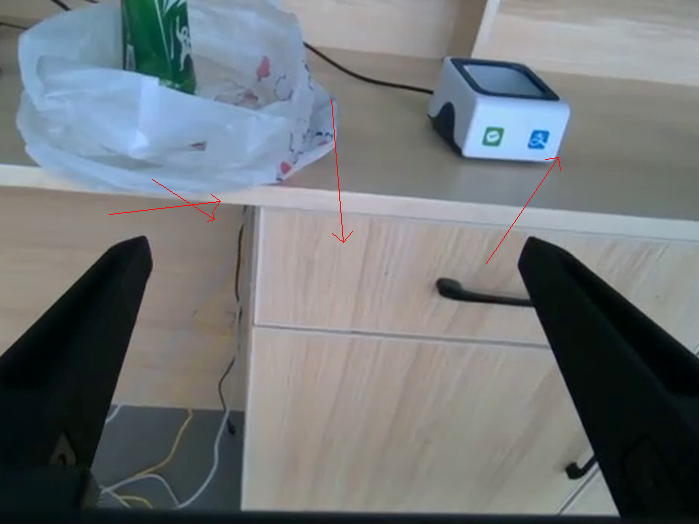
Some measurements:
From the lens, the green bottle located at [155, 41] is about 387 mm away.
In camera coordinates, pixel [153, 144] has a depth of 239 mm.
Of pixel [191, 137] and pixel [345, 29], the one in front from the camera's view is pixel [191, 137].
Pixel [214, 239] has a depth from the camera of 871 mm.
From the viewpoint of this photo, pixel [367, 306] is 416 mm away.
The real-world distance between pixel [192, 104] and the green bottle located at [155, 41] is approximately 214 mm.
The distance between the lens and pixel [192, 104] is 226 mm.
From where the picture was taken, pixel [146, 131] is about 233 mm away.
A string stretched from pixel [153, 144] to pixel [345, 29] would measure 591 mm.
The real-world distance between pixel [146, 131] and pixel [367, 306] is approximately 242 mm.
